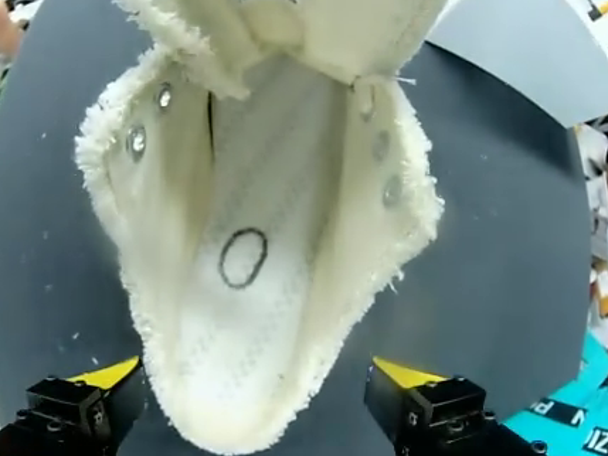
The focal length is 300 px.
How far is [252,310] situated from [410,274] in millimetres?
104

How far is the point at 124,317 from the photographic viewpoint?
13.8 centimetres

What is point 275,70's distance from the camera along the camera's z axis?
0.174 meters

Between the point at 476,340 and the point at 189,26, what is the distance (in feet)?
0.841

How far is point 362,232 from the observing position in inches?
3.84

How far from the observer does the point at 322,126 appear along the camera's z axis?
0.174 metres

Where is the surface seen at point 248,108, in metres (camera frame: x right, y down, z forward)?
(-0.030, -0.071, 0.165)

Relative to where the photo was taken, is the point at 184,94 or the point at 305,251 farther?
the point at 305,251

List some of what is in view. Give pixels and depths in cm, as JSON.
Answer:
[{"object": "shoe", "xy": [258, 207], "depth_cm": 15.5}]

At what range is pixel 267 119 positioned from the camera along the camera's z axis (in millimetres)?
166

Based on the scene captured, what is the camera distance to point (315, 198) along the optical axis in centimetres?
16.4

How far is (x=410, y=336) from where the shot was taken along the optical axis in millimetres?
181

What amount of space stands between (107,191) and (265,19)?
8.3 cm

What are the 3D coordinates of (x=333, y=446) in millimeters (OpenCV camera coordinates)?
(26, 142, 160)

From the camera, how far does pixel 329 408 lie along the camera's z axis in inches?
6.38

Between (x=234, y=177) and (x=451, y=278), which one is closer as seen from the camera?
(x=234, y=177)

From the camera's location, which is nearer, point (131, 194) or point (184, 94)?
point (131, 194)

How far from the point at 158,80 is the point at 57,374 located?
177 mm
